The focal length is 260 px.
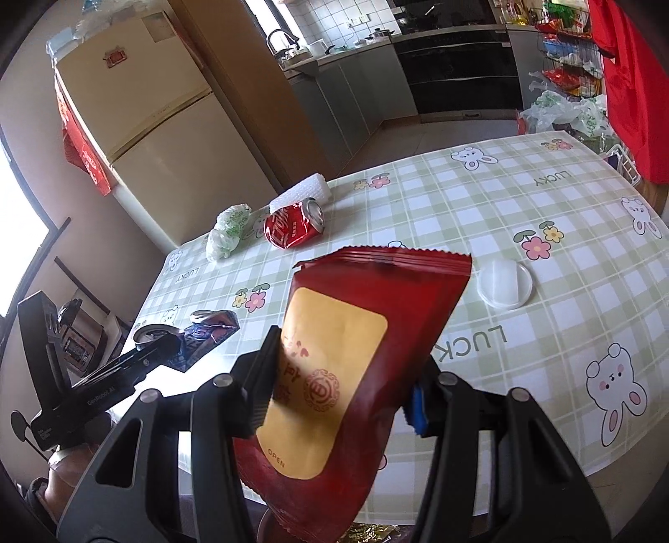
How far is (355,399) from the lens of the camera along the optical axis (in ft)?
0.26

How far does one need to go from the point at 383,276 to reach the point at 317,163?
1212 millimetres

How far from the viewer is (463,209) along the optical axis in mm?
340

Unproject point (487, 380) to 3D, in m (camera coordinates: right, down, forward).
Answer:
(0.138, 0.102, 0.187)

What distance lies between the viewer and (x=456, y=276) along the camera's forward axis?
0.08 meters

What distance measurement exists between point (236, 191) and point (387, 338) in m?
0.96

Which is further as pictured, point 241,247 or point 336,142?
point 336,142

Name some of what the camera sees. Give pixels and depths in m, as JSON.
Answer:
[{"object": "white lid", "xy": [505, 283], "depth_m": 0.232}, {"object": "red snack wrapper", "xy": [356, 355], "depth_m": 0.081}]

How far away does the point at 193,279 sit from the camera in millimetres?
545

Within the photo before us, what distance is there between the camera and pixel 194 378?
33.4 cm

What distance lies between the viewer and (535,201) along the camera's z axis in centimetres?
28.6

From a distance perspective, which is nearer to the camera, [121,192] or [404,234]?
[404,234]

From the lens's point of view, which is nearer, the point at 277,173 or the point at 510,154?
the point at 510,154

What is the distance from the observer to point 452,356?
0.22 metres

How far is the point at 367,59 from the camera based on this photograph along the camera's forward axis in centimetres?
153.1

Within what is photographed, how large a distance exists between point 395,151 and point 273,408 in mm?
1810

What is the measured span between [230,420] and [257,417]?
12 millimetres

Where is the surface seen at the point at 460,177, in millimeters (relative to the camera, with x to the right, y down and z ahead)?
(219, -157, 389)
